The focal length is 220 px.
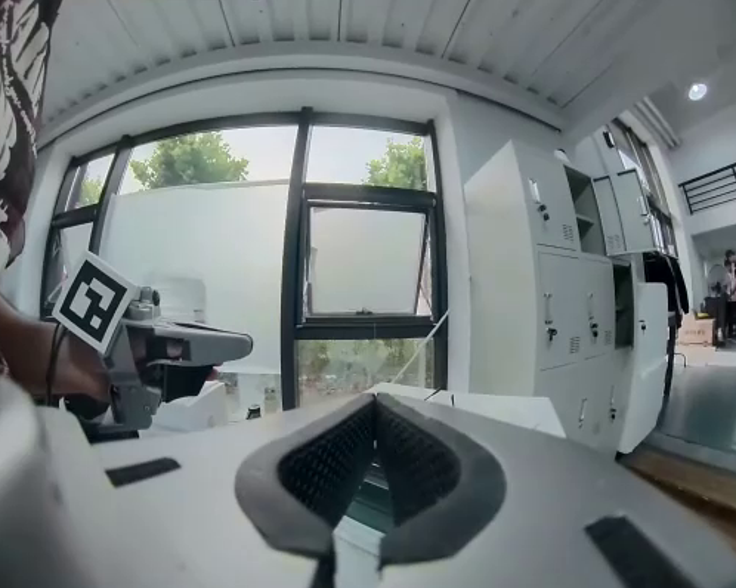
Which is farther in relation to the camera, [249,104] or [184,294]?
[249,104]

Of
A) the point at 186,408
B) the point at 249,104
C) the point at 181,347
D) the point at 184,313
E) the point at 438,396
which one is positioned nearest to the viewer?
the point at 181,347

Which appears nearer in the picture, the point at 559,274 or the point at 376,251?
the point at 559,274

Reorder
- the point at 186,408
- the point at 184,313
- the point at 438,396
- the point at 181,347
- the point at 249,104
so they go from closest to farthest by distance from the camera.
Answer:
the point at 181,347 → the point at 438,396 → the point at 186,408 → the point at 184,313 → the point at 249,104

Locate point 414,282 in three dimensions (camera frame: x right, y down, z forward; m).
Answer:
(0.335, -0.079, 1.579)

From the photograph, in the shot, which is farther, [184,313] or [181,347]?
[184,313]

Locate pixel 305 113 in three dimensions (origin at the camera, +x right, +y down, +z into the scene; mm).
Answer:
(-451, -1264, 1270)

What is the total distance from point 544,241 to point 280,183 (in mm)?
1452

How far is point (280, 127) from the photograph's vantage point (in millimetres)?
1324

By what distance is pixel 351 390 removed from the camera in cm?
137.1

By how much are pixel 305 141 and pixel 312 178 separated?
25.3cm

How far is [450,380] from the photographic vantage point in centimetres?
125.4

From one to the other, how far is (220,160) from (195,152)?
0.260m

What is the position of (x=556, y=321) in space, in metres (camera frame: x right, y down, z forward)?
(0.674, 0.105, 0.653)

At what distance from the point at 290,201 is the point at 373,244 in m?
0.586

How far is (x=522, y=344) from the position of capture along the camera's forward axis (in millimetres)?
701

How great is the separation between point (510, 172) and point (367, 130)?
46.29 inches

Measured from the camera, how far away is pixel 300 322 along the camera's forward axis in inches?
48.21

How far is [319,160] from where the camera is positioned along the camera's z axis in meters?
1.371

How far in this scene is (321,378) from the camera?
1328 millimetres

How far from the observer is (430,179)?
1.418 m

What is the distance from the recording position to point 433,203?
1352 mm

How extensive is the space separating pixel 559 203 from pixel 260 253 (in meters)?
1.526
